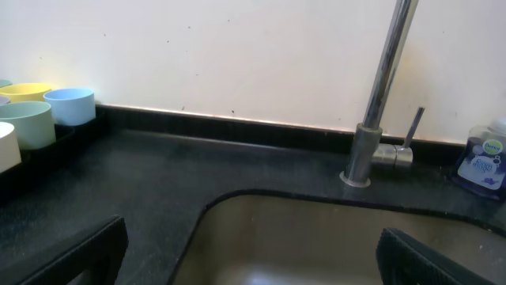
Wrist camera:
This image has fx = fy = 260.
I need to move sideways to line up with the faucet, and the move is 0.146 m to the right.
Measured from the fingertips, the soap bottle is 0.407 m away.
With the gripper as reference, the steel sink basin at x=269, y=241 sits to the right.
